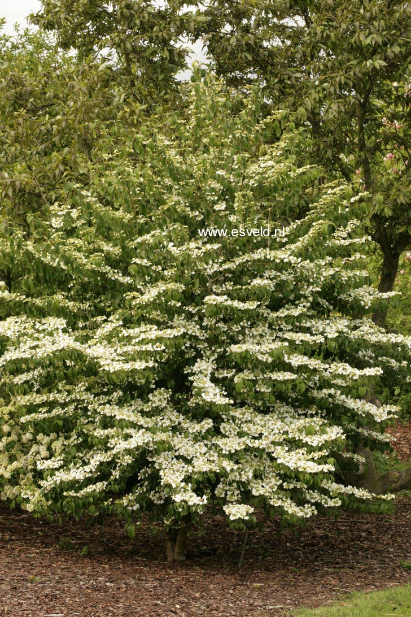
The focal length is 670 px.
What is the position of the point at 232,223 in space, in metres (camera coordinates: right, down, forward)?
(0.25, -0.79, 6.18)

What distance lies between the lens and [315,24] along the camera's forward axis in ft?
28.9

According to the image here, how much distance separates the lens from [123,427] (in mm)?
5574

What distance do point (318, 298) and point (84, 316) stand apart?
223 centimetres

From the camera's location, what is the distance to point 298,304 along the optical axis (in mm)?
6281

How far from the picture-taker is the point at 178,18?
9.09m

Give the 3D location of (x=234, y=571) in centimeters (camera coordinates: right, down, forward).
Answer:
(29, 267, 679)

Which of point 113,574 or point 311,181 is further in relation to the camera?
point 311,181

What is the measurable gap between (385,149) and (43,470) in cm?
631

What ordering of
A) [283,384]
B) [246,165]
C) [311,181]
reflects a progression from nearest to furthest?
[283,384] → [246,165] → [311,181]

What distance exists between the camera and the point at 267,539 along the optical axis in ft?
27.7

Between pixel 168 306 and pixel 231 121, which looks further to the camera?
pixel 231 121

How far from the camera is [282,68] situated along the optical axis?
9.52 meters

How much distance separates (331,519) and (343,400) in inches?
154

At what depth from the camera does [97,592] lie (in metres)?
5.74

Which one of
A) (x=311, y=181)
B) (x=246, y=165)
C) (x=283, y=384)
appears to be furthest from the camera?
(x=311, y=181)

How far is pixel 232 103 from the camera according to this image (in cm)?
873

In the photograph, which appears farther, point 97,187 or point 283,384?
point 97,187

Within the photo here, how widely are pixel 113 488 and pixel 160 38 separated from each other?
605 centimetres

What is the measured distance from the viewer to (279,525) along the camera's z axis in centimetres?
905

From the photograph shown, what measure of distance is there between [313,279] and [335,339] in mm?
571

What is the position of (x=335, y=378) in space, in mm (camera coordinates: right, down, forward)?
(1145, 614, 5879)

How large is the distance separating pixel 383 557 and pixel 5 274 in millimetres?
5591
